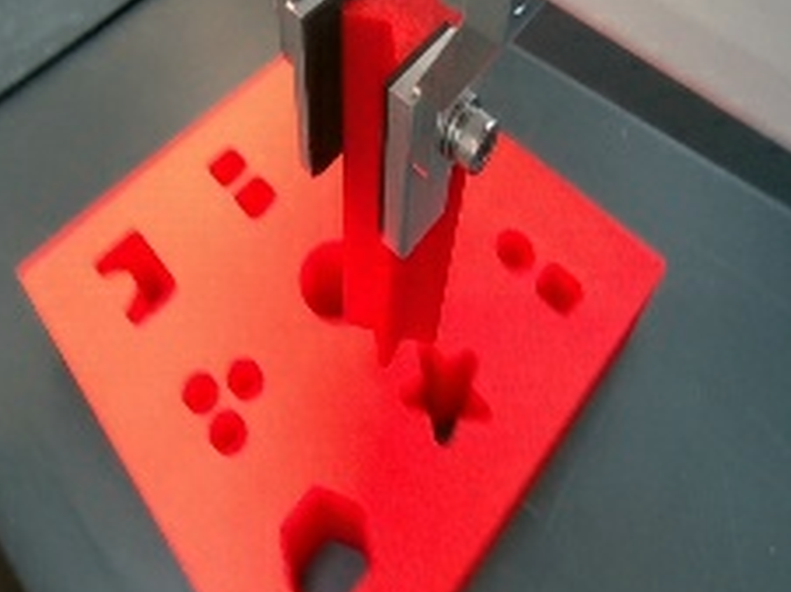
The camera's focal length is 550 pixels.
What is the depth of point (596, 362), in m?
0.236
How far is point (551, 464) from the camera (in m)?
0.267
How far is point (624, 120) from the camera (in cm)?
37.0
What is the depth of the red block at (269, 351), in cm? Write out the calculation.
True size ≈ 23.5 cm
Edge pixels: (79, 222), (510, 515)
Size in the image = √((510 - 79)² + (515 - 222)²) = 521 px
Depth = focal length × true size / size in the image = 550 × 23.5 / 521 = 24.8 cm
